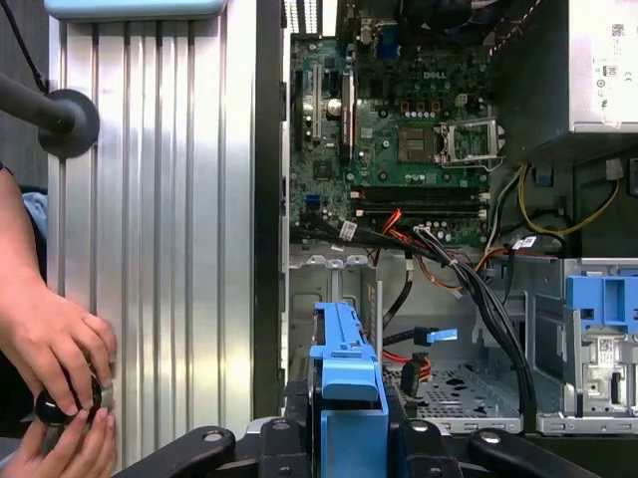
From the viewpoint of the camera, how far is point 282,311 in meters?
0.314

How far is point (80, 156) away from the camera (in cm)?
48.4

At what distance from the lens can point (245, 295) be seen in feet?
1.571

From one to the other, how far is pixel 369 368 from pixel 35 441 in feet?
1.597

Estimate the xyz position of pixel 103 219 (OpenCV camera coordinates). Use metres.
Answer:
(-0.263, -0.029, 0.483)

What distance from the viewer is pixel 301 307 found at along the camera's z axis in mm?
476

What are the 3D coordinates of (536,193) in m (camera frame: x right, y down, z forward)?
(0.265, -0.060, 0.474)

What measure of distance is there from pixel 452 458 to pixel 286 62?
301mm

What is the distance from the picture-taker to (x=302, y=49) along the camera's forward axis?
0.470 metres

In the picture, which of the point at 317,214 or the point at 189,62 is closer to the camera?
the point at 317,214

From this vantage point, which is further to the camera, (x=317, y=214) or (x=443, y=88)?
(x=443, y=88)

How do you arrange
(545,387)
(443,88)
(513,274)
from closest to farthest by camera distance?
(545,387) → (513,274) → (443,88)

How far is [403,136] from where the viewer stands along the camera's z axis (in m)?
0.464

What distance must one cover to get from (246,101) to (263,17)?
17.9 cm

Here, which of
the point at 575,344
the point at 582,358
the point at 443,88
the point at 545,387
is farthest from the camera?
the point at 443,88

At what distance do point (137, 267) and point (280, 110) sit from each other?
0.947ft

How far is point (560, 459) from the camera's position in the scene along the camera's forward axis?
0.318ft

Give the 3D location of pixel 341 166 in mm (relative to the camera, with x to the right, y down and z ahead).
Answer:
(29, -90, 466)

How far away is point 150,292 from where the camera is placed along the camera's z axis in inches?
18.96

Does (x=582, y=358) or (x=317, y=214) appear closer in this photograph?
(x=582, y=358)

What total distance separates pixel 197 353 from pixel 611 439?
0.417 meters

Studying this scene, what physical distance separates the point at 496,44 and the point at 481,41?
0.181ft

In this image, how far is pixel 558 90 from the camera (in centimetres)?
34.1
